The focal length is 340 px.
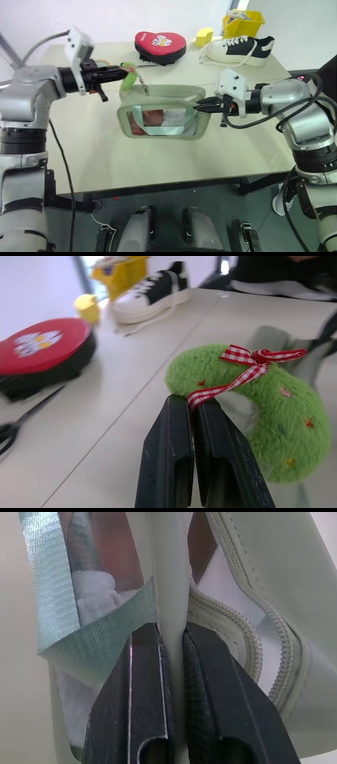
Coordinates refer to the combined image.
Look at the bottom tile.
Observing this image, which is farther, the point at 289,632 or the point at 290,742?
the point at 289,632

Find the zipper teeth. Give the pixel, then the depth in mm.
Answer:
[252,643], 95 mm

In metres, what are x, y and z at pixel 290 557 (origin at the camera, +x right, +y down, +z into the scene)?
(0.041, -0.028, 0.119)

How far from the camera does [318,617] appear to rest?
11.4cm

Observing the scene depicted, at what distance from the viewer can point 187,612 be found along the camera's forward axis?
91 millimetres

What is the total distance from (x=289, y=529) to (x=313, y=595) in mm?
25

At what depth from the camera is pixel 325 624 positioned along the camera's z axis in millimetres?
114

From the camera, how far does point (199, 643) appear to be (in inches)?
3.13

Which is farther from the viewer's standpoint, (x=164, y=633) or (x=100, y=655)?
(x=100, y=655)

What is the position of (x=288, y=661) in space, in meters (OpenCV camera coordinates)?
(0.032, 0.006, 0.097)

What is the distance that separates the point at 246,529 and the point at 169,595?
0.146 ft

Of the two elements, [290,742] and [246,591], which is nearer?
[290,742]

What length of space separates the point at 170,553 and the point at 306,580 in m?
0.052

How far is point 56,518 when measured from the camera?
6.70 inches

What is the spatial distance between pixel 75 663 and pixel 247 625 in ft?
0.227

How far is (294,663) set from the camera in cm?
9.7

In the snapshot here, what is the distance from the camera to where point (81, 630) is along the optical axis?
0.405ft

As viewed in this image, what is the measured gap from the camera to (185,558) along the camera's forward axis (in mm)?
94
